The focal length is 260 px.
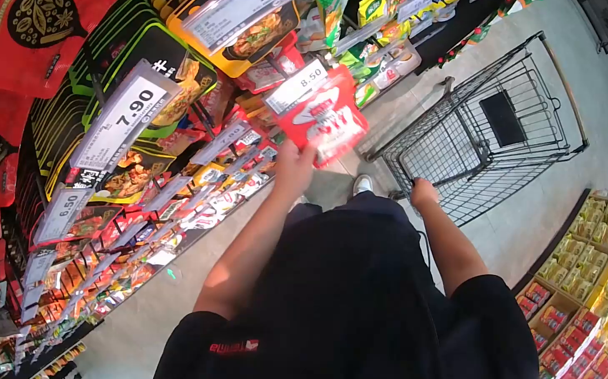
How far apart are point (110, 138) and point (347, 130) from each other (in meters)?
0.38

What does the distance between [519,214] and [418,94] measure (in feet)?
3.55

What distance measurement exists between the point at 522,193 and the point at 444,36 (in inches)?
44.45

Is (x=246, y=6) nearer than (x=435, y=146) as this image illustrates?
Yes

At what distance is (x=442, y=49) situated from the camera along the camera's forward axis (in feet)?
3.25

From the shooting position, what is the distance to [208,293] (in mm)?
395

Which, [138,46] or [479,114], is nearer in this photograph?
[138,46]

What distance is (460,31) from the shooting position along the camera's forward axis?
78.5cm

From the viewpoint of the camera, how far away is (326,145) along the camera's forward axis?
46.8cm

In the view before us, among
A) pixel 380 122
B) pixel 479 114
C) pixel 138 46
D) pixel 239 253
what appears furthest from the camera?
pixel 380 122

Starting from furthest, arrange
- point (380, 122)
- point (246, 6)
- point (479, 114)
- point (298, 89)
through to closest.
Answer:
1. point (380, 122)
2. point (479, 114)
3. point (298, 89)
4. point (246, 6)

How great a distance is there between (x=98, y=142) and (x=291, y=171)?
1.043 ft

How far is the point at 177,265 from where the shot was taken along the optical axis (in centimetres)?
153.8

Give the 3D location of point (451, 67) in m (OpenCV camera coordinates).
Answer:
(0.941, -0.757, 1.286)

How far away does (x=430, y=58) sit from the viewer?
1108 millimetres

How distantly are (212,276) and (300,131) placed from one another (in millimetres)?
290

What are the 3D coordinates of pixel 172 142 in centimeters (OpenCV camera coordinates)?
(-27.8, -9.8, 48.7)

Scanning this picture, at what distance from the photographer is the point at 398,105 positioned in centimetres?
136.5

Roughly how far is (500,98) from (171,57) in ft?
3.50

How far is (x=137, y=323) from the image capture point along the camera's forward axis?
184.0 centimetres

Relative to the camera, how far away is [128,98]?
13.4 cm

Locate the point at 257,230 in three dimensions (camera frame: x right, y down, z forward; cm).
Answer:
(-7.9, 6.9, 42.6)
